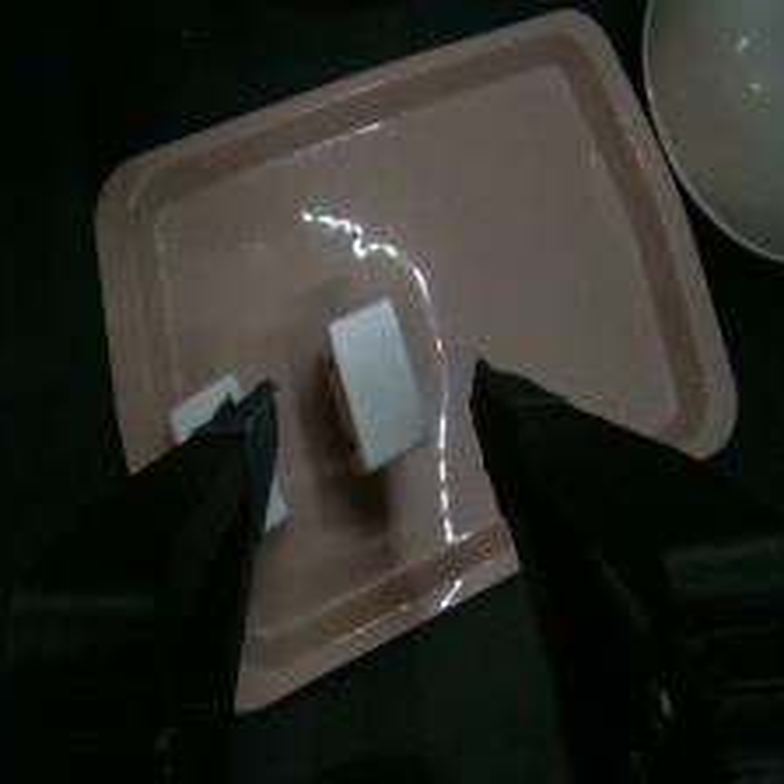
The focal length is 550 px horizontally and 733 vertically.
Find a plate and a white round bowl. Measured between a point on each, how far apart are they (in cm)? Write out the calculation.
Plate: at (512, 201), depth ≈ 23.1 cm
White round bowl: at (722, 15), depth ≈ 21.3 cm
Gap across the image ≈ 9.3 cm
Depth gap = 23.1 − 21.3 = 1.8 cm
Straight-line distance = √(gap across the image² + depth gap²) = √(9.3² + 1.8²) = 9.5 cm
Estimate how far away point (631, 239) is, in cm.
23.5
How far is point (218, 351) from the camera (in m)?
0.203
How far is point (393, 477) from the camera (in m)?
0.203
